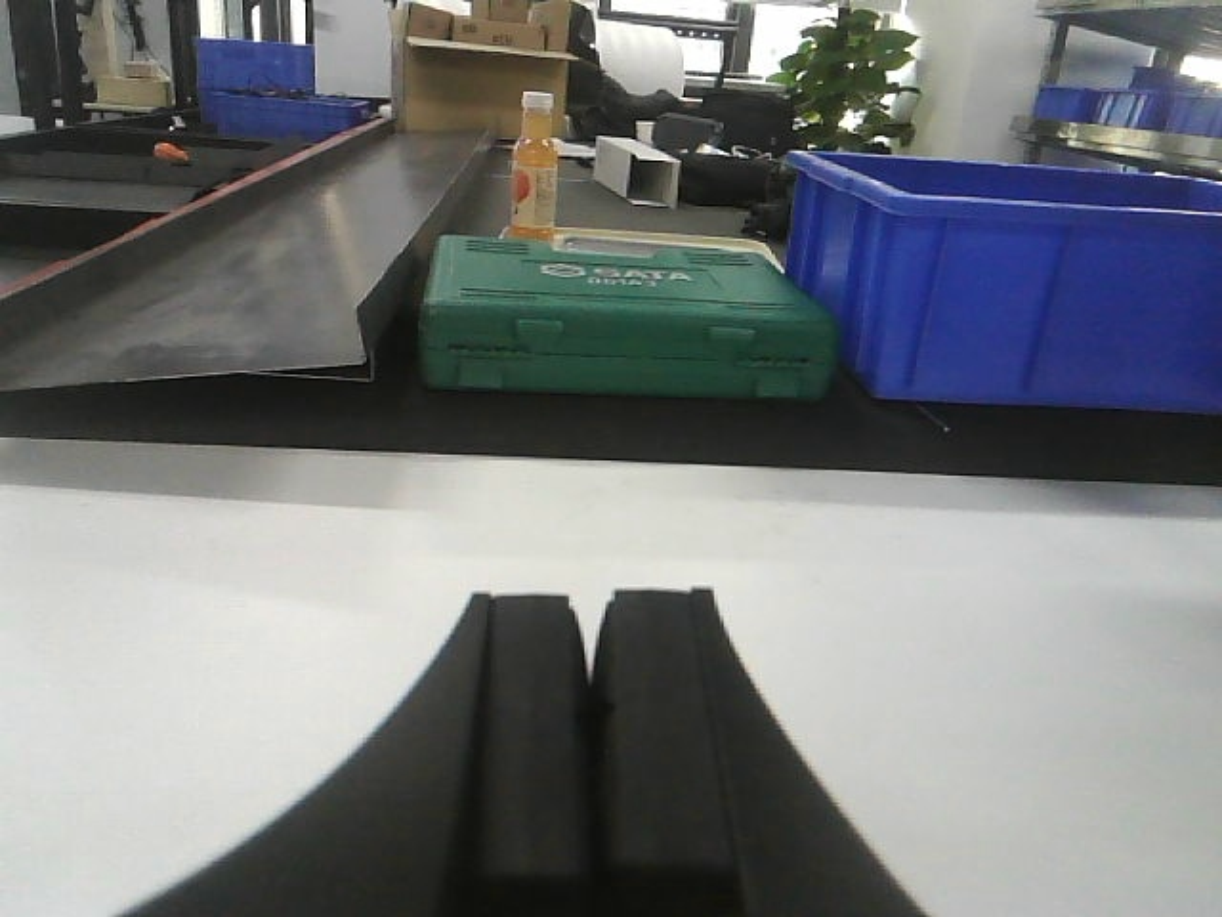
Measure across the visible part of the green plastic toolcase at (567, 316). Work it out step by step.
Physical span ≈ 33.2 cm
Endpoints: (423, 311), (833, 326)
Apparent span = √((833 − 423)² + (326 − 311)²) = 410 px
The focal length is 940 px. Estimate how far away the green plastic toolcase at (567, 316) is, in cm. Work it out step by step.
Depth = focal length × physical span / apparent span = 940 × 33.2 / 410 = 76.1 cm
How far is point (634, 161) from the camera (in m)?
1.778
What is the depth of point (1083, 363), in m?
0.800
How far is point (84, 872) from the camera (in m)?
0.358
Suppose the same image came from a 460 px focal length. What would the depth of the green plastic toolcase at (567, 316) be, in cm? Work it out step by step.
Depth = focal length × physical span / apparent span = 460 × 33.2 / 410 = 37.2 cm
